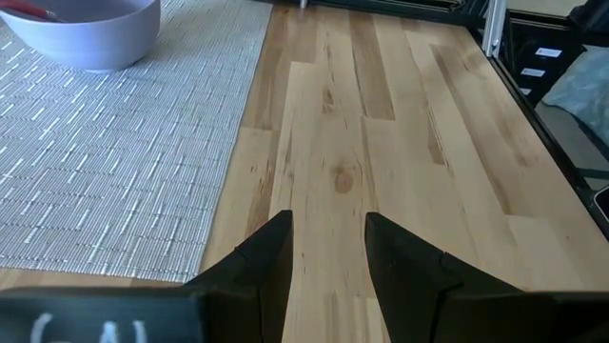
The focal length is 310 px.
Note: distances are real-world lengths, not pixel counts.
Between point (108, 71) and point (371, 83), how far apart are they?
0.323 metres

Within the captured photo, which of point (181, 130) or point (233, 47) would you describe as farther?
point (233, 47)

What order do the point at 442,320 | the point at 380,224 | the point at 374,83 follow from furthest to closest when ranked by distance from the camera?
the point at 374,83 → the point at 380,224 → the point at 442,320

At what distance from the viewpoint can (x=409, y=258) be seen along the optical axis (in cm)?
7.2

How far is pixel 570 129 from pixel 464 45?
81.31 inches

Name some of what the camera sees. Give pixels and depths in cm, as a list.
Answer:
- pale lavender bowl [81, 33]: 28.5 cm

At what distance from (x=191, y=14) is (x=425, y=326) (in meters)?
0.541

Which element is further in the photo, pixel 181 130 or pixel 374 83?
pixel 374 83

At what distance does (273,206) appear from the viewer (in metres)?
0.267

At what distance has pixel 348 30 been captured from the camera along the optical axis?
1.676 ft

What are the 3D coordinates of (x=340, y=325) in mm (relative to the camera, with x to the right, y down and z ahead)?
(23, 103, 211)

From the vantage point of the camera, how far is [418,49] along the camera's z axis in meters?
0.497

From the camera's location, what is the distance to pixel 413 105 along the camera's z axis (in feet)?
1.283

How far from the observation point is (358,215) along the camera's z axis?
0.271 m

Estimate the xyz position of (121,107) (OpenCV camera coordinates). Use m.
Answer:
(-0.197, -0.073, 0.324)

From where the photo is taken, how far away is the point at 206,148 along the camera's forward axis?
0.987 ft

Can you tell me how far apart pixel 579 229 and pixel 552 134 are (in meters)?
0.147

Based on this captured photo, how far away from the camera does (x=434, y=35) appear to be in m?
0.538
